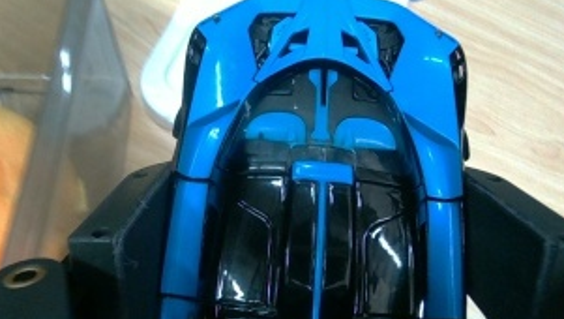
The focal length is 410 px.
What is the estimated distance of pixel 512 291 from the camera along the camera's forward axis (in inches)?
2.87

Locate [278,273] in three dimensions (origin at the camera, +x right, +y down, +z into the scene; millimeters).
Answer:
(-1, 22, 78)

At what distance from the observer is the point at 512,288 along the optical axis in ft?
0.239

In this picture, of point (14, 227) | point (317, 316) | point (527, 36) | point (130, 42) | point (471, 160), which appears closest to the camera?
point (317, 316)

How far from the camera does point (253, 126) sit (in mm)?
89

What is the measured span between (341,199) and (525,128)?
0.954 ft

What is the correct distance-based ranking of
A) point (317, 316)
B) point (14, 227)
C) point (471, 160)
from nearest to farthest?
point (317, 316) < point (14, 227) < point (471, 160)

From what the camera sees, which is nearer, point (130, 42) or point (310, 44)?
point (310, 44)

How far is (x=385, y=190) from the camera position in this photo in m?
0.085

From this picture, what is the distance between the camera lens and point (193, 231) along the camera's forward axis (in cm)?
7.9

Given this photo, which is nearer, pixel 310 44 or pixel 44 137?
pixel 310 44

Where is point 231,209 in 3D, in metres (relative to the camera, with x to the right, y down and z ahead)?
(-0.011, 0.010, 0.084)

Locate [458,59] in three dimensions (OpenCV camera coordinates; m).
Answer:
(0.039, -0.022, 0.092)

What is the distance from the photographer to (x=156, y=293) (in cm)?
7.6

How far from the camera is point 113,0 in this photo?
0.344 metres

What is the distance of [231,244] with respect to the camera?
0.081 meters

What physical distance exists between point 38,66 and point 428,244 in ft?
1.081

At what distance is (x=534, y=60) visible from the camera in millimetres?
342

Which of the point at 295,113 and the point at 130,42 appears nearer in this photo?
the point at 295,113

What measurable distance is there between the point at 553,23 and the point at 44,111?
39.8 centimetres

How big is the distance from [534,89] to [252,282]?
335 mm

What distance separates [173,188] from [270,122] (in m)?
0.025
